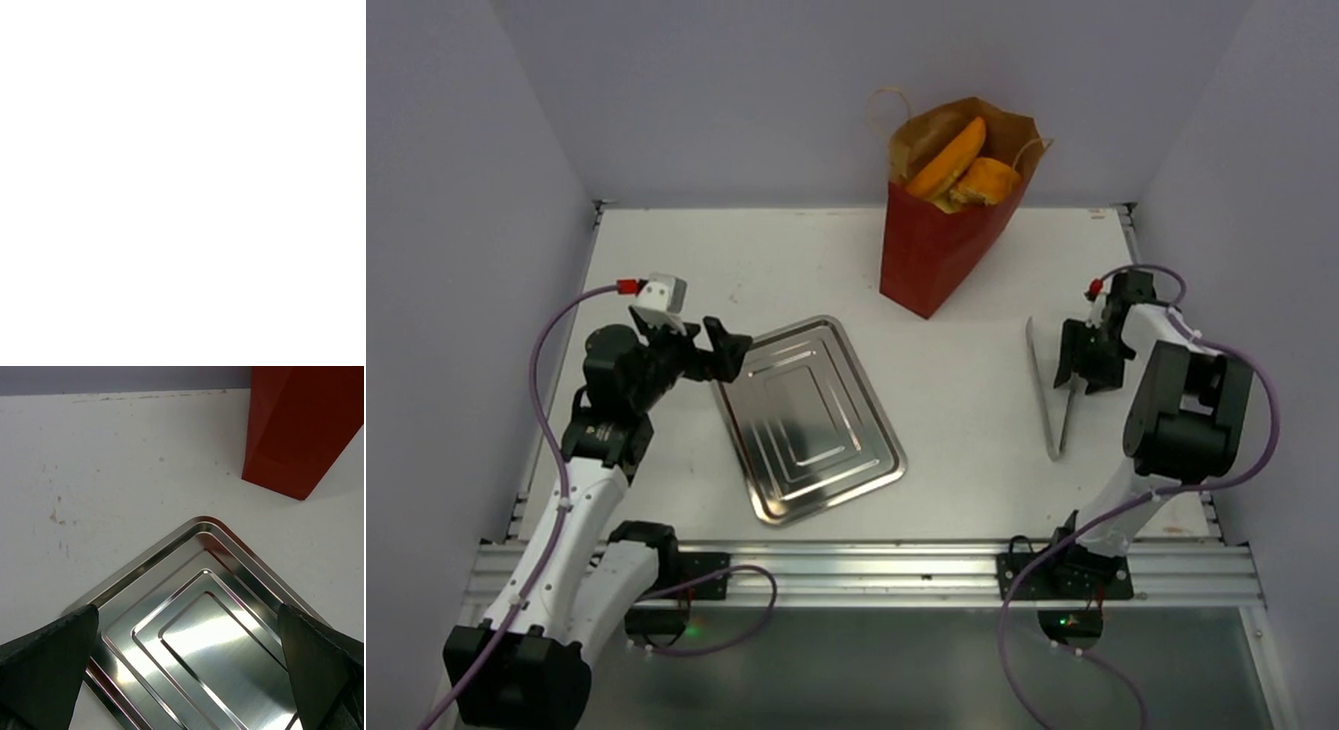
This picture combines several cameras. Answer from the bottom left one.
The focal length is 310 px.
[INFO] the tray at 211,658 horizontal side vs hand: Right
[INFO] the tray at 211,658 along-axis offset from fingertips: 6.7 centimetres
